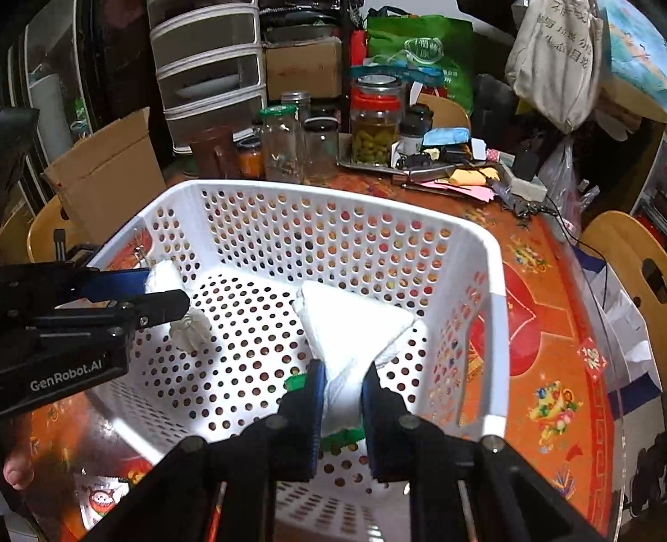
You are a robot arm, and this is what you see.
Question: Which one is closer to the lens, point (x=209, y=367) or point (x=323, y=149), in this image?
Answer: point (x=209, y=367)

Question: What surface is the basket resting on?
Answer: A table with an orange patterned tablecloth.

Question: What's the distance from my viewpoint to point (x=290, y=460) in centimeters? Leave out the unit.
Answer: 6

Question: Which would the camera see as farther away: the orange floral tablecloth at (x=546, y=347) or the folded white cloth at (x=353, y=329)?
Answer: orange floral tablecloth

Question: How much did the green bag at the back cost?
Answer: The photo can't show what the green bag cost, so I can't tell.

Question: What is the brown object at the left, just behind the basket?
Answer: It is an open cardboard box.

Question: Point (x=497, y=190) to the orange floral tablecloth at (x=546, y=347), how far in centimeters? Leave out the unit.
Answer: 31

